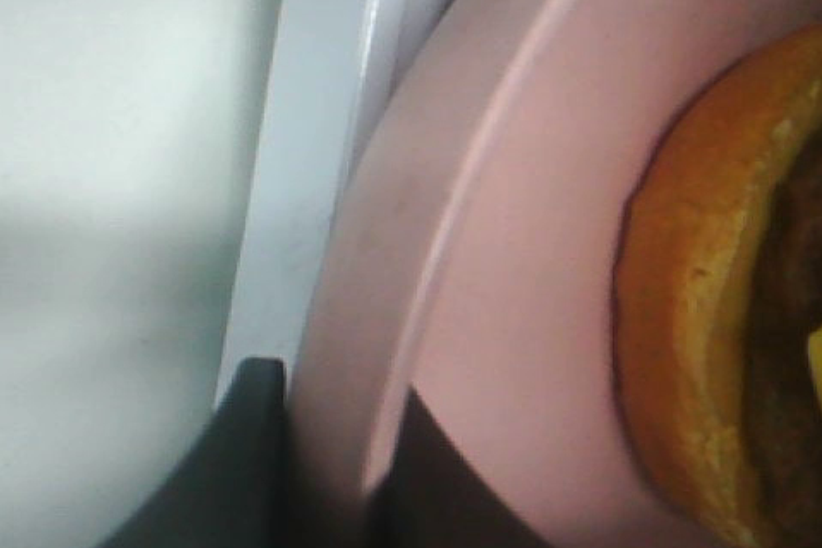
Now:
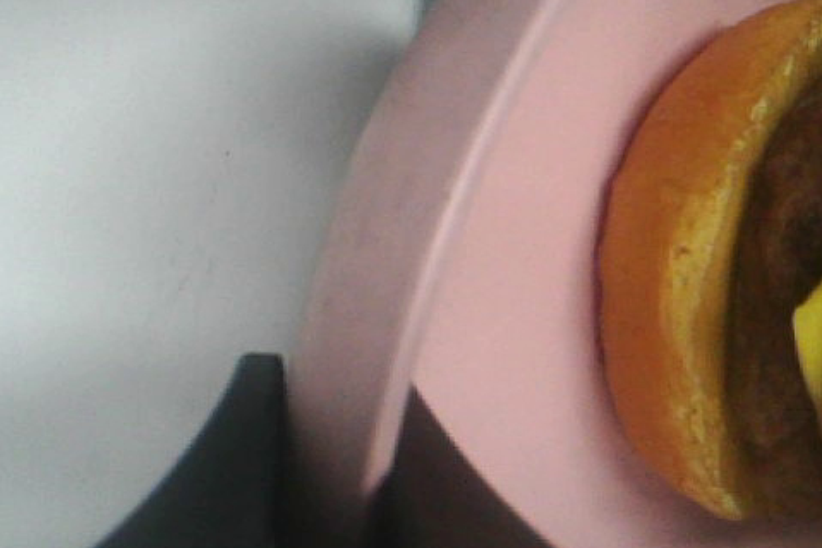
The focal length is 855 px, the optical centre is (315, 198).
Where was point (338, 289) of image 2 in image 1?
moved
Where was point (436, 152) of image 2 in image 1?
moved
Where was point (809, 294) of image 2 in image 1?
moved
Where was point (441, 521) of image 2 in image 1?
on the gripper
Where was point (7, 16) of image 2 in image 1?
out of view
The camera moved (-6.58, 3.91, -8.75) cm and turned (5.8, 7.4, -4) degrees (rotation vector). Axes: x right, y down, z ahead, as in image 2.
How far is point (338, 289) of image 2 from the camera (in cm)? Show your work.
In image 1: it moved, so can't triangulate
Depth ≈ 9.2 cm
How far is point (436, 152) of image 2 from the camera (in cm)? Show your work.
In image 1: it moved, so can't triangulate
Depth ≈ 8.6 cm
